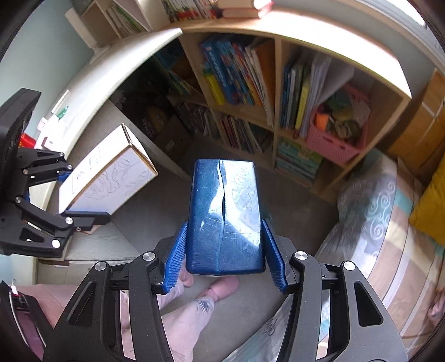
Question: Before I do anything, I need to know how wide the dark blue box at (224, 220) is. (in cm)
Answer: 5.2

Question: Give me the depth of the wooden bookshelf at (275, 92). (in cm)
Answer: 39.5

